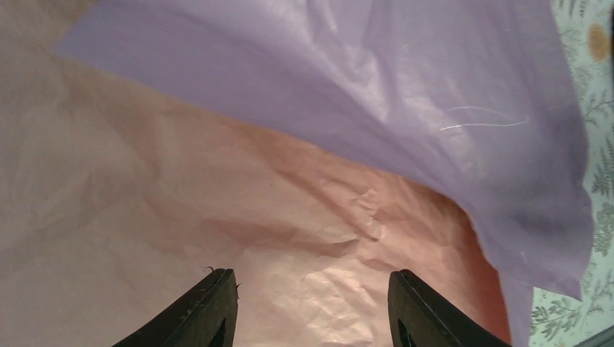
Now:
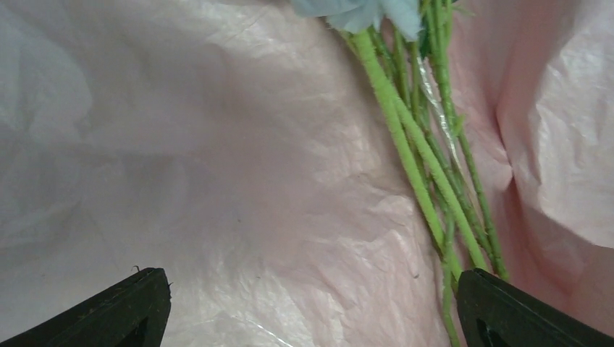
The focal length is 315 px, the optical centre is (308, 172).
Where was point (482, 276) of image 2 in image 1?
on the gripper
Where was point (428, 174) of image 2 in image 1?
moved
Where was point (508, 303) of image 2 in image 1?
on the gripper
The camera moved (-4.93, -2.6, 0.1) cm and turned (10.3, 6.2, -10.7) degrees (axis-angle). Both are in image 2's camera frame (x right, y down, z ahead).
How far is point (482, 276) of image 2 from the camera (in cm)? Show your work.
In image 1: it moves with the camera, so can't triangulate
Depth by eye ≈ 8.3 cm
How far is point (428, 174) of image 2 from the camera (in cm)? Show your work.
In image 1: it moved, so can't triangulate
Depth by eye ≈ 18.9 cm
